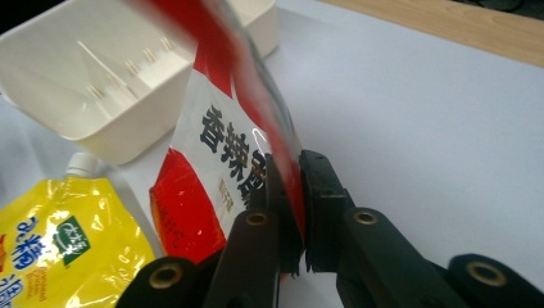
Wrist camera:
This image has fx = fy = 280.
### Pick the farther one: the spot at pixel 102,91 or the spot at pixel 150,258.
spot at pixel 102,91

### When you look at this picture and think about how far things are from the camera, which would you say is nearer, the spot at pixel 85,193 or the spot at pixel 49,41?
spot at pixel 85,193

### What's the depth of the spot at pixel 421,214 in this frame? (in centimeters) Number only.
17.3

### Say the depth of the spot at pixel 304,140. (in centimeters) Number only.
22.5

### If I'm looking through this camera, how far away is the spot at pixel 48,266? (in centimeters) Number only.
19.1

